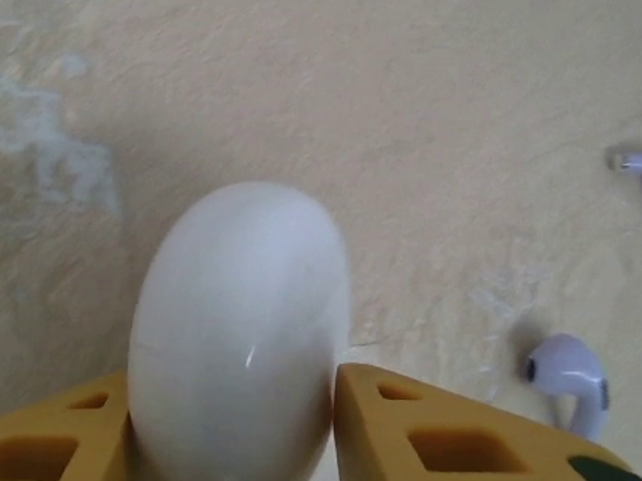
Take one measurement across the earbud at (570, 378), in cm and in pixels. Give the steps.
True size ≈ 2.2 cm
Endpoints: (542, 344), (605, 419)
Size in the image = √((605 − 542)² + (419 − 344)²) = 98 px
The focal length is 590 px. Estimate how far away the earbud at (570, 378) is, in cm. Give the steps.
Depth = focal length × true size / size in the image = 590 × 2.2 / 98 = 13.2 cm
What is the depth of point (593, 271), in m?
0.164
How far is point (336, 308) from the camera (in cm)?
8.6
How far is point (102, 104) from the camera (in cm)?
10.6
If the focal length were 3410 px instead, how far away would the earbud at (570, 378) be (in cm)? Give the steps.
Depth = focal length × true size / size in the image = 3410 × 2.2 / 98 = 76.6 cm
